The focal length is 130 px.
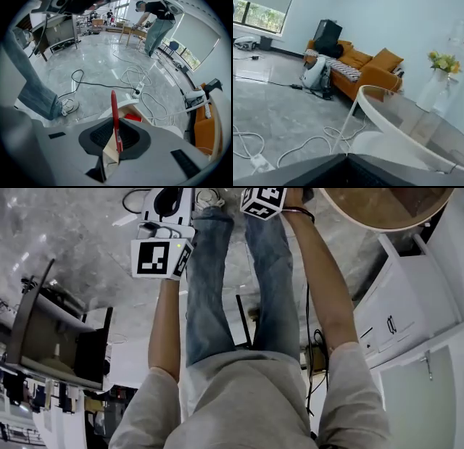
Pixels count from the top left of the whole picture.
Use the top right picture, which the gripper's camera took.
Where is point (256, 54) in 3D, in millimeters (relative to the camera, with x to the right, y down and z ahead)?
(-1650, -695, 1946)

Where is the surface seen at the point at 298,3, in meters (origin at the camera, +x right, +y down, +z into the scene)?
(-1.144, -2.069, 2.474)

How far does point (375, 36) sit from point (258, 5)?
259.8 centimetres

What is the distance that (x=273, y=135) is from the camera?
652mm

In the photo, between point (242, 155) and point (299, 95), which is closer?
point (242, 155)

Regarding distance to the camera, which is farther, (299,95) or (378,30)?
(378,30)

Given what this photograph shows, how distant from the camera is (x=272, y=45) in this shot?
101.38 inches

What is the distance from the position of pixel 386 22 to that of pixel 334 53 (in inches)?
38.26

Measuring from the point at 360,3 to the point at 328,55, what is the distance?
136.3 cm

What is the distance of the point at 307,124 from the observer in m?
0.879

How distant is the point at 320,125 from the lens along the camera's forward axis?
0.939 meters

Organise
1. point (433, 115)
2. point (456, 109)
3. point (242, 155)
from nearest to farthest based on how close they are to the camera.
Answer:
point (242, 155)
point (433, 115)
point (456, 109)

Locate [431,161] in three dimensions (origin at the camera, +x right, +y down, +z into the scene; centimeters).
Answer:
(17.4, 14.4, 22.5)

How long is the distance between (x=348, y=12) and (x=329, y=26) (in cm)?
55.2

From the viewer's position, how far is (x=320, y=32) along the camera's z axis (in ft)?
8.219

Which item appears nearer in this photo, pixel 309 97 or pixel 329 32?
pixel 309 97

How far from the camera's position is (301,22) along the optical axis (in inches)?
106.22

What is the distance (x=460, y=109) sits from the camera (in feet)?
3.507

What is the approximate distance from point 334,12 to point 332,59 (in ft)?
6.348

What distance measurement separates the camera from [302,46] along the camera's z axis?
294.4 cm

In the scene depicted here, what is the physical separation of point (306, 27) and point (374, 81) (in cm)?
248.0

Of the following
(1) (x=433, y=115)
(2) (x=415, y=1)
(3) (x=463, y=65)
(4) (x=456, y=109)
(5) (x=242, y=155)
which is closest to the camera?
(5) (x=242, y=155)

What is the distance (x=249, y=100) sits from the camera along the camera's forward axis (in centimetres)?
81.1
